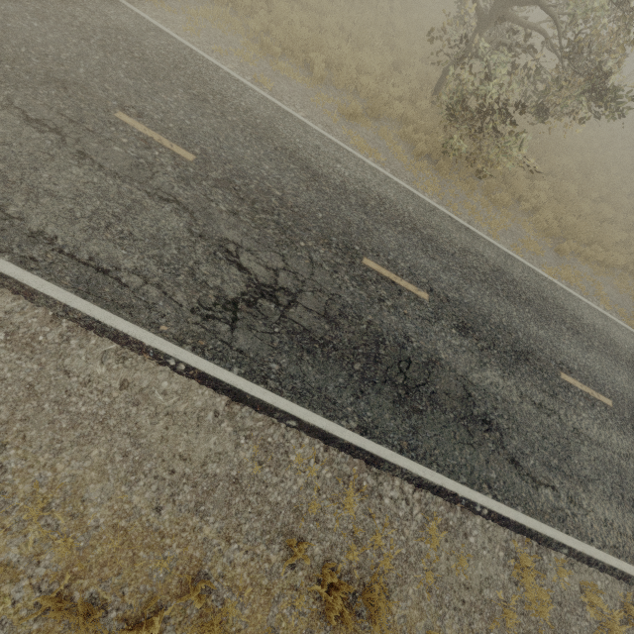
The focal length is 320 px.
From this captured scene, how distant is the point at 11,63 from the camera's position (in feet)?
19.0

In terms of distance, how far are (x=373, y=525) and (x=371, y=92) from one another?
12.3m

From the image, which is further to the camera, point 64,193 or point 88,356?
point 64,193

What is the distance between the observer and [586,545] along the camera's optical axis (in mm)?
6219

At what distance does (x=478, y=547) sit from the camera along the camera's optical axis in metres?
5.54

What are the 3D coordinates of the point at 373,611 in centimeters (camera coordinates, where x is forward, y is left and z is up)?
(419, -75, -389)

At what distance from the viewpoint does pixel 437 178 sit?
408 inches

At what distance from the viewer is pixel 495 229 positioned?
10242 mm

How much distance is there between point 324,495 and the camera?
16.3 feet

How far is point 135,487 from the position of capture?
4129mm

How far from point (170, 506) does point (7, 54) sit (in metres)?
8.43

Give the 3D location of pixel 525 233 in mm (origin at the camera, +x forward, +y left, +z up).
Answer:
(11031, -7256, 2913)

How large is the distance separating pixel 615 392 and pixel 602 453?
84.3 inches

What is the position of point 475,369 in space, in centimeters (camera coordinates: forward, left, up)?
(695, -346, -114)

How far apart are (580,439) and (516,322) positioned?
9.69ft

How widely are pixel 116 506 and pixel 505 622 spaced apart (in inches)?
248

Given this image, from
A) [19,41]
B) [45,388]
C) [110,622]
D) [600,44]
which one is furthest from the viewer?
[600,44]

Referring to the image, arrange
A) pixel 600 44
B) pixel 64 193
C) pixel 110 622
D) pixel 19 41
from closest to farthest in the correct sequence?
pixel 110 622
pixel 64 193
pixel 19 41
pixel 600 44

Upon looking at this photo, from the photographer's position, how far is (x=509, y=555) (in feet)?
18.7

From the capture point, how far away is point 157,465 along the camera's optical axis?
4320mm

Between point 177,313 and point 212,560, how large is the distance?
11.4ft

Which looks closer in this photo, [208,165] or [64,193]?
[64,193]

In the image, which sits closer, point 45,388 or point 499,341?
point 45,388
